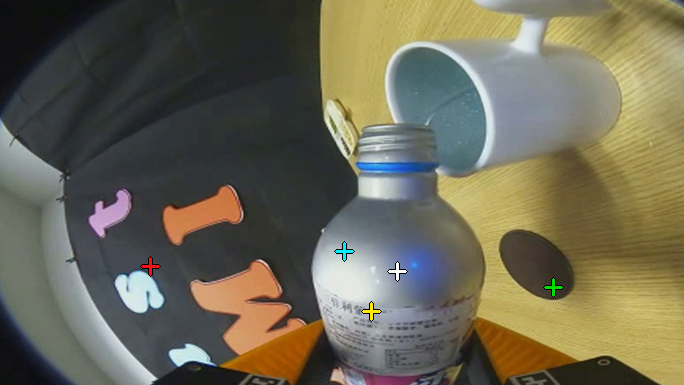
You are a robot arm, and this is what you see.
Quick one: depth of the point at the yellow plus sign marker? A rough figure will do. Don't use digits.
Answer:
eight centimetres
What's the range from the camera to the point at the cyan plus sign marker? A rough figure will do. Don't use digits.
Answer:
nine centimetres
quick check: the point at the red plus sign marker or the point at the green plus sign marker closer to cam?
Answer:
the point at the green plus sign marker
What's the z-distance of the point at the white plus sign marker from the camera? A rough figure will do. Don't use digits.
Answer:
eight centimetres
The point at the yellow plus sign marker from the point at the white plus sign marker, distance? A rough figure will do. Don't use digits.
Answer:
two centimetres
